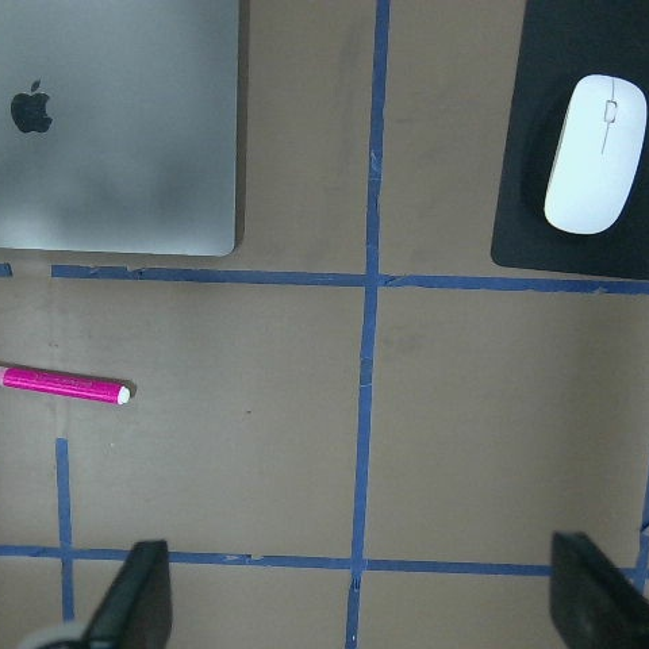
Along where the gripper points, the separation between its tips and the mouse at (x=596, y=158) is 300 millimeters.
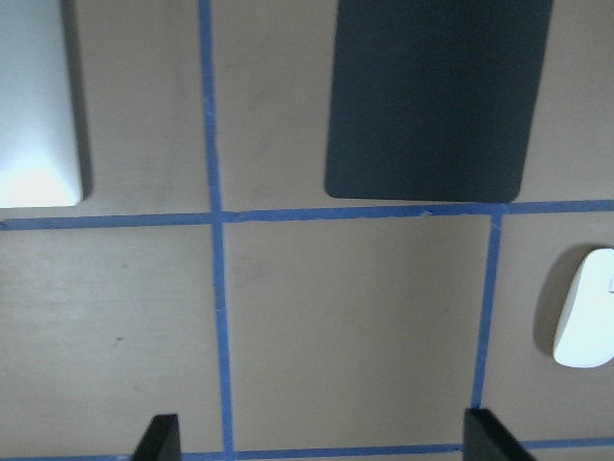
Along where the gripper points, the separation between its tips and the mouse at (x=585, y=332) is 267 millimeters.
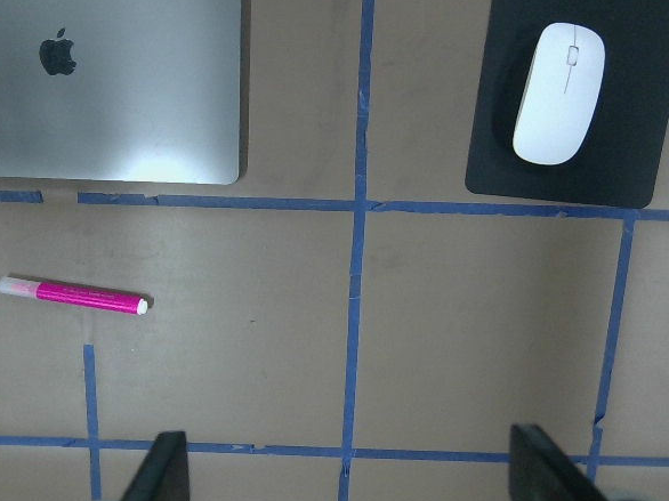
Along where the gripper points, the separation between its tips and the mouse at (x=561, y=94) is 278 millimeters.
